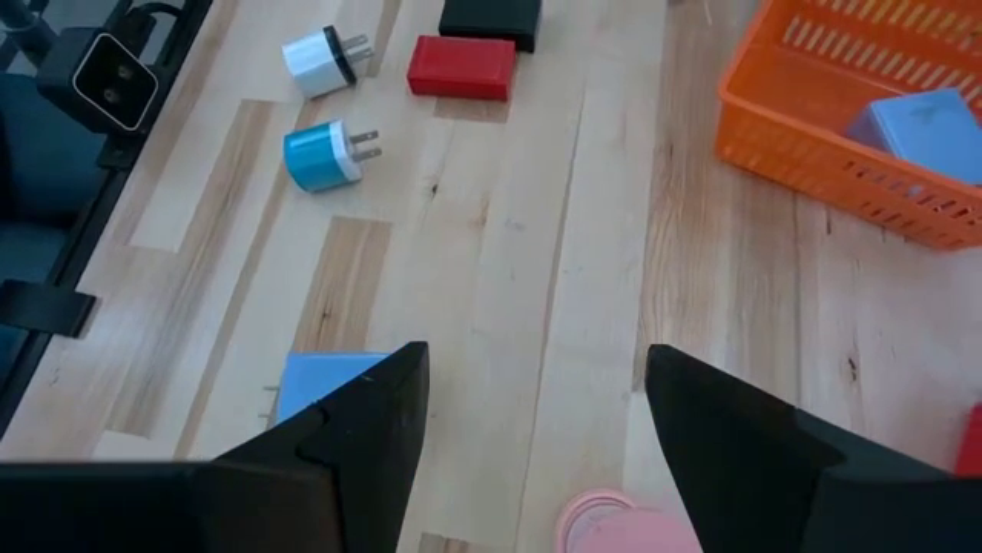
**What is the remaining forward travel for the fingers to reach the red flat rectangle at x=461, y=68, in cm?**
around 22.9 cm

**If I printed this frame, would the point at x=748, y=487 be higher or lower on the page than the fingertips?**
lower

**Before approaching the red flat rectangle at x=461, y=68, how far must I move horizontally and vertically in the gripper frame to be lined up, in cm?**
left by 2.9 cm / up by 7.0 cm

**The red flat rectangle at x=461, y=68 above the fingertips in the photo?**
yes

